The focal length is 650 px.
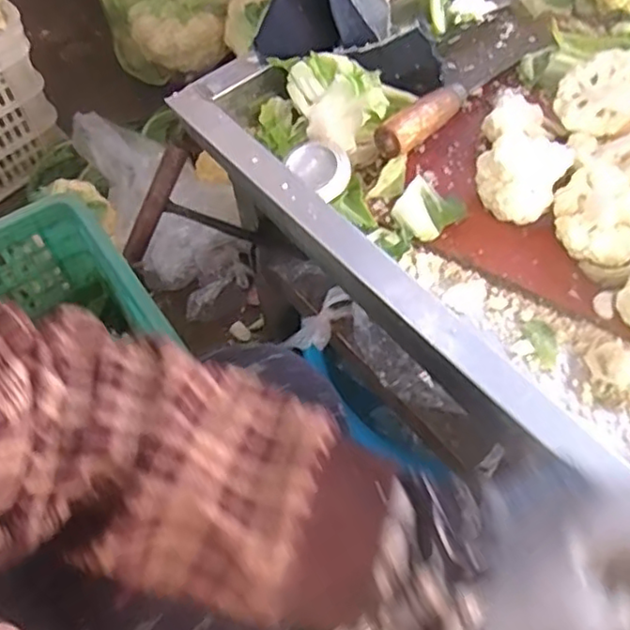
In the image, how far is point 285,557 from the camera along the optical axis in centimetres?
27.3

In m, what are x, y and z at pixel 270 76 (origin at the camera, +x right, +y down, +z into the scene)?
(-0.040, -0.214, 0.563)

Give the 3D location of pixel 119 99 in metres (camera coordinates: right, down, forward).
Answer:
(-0.369, -0.405, 1.171)

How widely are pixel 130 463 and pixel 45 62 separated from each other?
1.123m

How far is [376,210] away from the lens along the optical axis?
0.535 meters

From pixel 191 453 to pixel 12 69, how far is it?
84.8 centimetres

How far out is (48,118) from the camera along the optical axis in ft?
3.326

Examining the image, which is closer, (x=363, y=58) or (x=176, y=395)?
(x=176, y=395)

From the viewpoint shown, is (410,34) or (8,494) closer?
(8,494)

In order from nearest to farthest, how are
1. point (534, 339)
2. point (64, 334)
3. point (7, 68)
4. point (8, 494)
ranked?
point (8, 494) < point (64, 334) < point (534, 339) < point (7, 68)

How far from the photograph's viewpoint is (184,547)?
0.288 metres

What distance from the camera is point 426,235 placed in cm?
53.5

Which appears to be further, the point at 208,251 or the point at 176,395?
the point at 208,251

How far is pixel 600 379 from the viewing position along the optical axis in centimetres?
48.5

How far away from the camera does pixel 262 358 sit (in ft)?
1.317

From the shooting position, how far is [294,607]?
28.4 cm

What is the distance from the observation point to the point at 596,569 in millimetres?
271

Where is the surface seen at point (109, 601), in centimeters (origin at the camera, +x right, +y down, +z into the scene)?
(-11.2, 15.4, 35.5)

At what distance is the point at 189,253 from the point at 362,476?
2.177 feet

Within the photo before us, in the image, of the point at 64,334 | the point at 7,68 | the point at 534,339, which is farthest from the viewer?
the point at 7,68

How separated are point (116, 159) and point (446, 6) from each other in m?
0.502

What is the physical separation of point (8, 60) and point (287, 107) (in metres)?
0.536

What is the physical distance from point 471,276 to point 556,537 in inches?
11.16
